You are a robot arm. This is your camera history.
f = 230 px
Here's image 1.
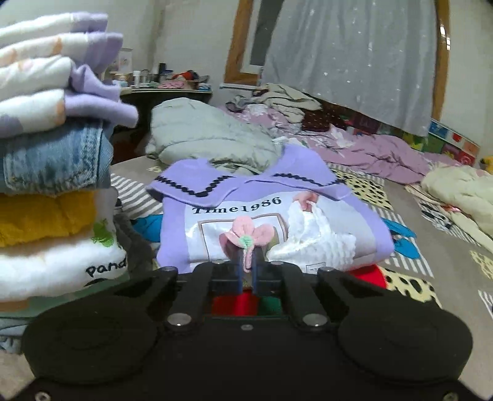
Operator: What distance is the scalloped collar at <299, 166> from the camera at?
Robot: 28.0 centimeters
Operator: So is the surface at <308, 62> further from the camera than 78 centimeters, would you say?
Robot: yes
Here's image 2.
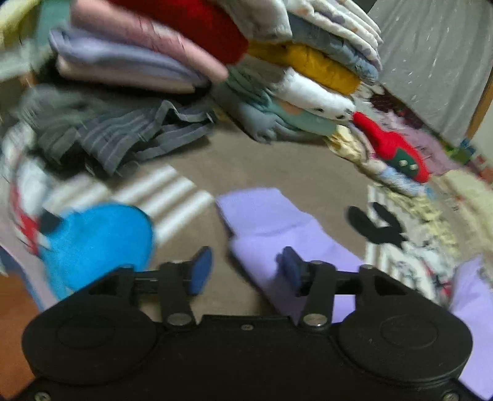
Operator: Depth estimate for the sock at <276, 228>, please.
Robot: 18.1 centimeters
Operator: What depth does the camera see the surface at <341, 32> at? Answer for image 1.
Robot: 105.4 centimeters
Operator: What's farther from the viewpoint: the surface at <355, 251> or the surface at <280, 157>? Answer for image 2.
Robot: the surface at <280, 157>
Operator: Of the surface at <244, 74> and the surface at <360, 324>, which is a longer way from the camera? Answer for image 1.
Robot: the surface at <244, 74>
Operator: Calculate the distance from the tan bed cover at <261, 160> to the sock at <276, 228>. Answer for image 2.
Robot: 13.8 centimeters
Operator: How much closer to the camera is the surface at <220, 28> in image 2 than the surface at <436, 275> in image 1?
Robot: 14.7 centimeters
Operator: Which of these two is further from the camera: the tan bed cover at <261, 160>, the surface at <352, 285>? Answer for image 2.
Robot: the tan bed cover at <261, 160>
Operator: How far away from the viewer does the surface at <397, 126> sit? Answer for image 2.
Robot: 113.1 centimeters
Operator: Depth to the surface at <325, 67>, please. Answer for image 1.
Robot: 117.7 centimeters
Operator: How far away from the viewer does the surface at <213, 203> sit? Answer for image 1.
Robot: 20.2 centimeters
